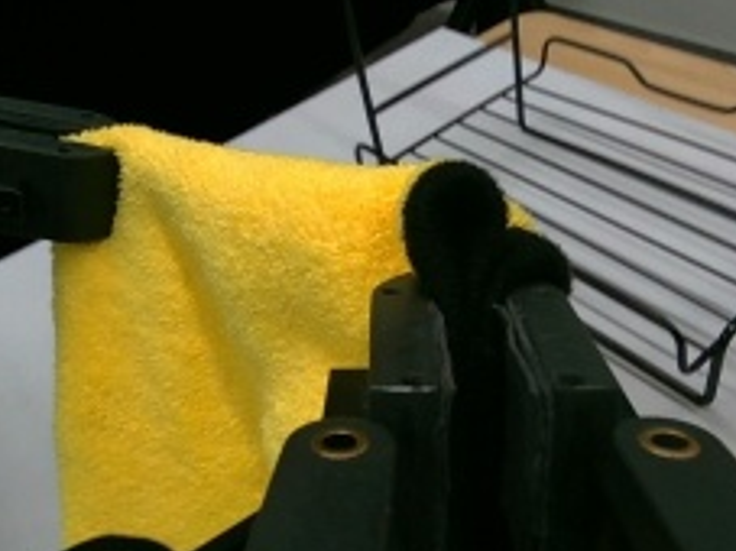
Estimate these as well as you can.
Along the optical axis, the surface at 727,328 is offset behind the surface at 105,183 by 3.2 inches.
Of the surface at 526,131 and the surface at 659,387, the camera is farther from the surface at 526,131.
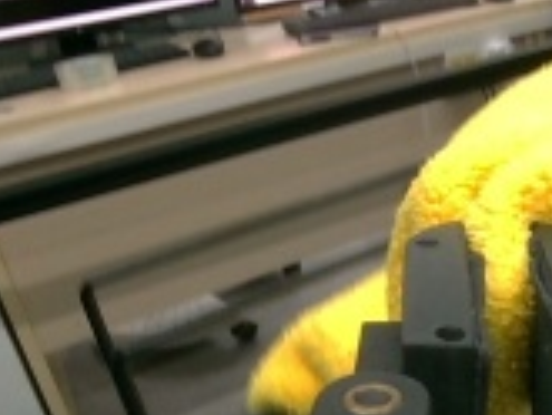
Of the surface at 302,219 and the surface at 185,329, the camera is farther from the surface at 185,329.
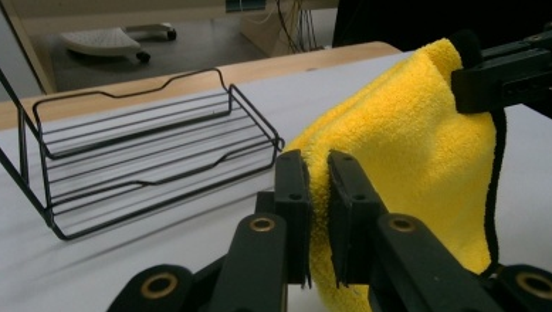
Of the surface at 92,36 and the surface at 436,168, the camera is farther from the surface at 92,36.
